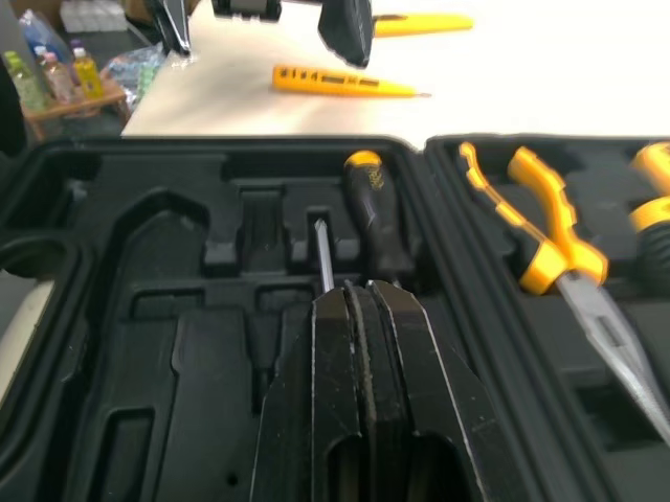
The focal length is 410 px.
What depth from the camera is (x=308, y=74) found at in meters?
0.323

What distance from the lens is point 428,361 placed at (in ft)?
0.216

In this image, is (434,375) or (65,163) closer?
(434,375)

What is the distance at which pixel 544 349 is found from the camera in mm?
141

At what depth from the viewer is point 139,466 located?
0.124 m

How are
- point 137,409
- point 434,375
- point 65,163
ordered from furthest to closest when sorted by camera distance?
point 65,163 → point 137,409 → point 434,375

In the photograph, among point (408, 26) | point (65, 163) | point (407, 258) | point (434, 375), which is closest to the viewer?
point (434, 375)

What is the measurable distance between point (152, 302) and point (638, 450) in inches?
6.92

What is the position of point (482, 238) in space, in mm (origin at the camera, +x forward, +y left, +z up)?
(180, -63, 5)

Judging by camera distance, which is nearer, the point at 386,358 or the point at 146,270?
the point at 386,358

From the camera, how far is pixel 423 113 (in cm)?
31.7

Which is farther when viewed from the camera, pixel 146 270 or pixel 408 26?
pixel 408 26

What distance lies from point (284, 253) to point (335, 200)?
0.038 meters

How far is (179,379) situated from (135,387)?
19mm

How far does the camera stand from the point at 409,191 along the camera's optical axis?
0.660 feet

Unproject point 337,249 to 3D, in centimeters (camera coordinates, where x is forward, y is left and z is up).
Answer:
(18.2, 0.0, 0.0)

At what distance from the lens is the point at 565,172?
232mm

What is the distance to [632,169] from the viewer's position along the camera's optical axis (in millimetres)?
226

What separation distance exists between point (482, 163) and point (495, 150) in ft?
0.038

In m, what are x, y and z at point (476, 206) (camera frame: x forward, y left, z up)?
(0.195, -0.066, 0.021)

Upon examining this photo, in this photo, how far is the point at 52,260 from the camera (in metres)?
0.170

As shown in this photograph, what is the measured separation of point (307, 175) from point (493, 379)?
0.467 ft

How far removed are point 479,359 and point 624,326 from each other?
0.060m
